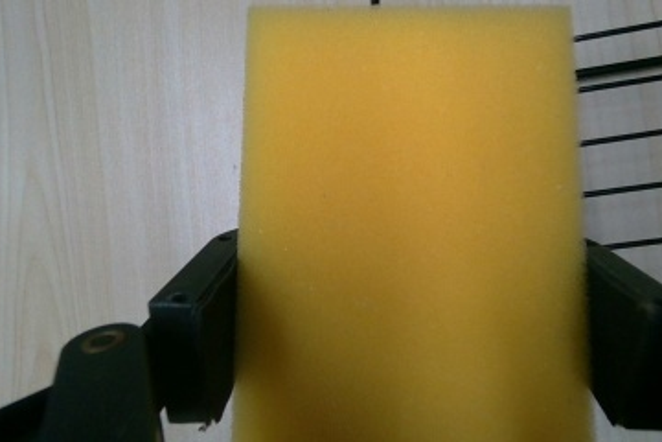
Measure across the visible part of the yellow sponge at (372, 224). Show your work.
Actual size ≈ 6.4 cm
Edge pixels: (241, 224), (580, 224)
Apparent size = 580 - 241 = 339 px
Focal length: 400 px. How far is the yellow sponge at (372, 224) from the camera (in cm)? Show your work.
Depth = focal length * actual size / apparent size = 400 * 6.4 / 339 = 7.6 cm
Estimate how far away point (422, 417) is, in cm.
7.1
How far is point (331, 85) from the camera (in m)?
0.075
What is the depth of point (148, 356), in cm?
6.1
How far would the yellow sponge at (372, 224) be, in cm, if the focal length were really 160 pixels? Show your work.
Depth = focal length * actual size / apparent size = 160 * 6.4 / 339 = 3.0 cm
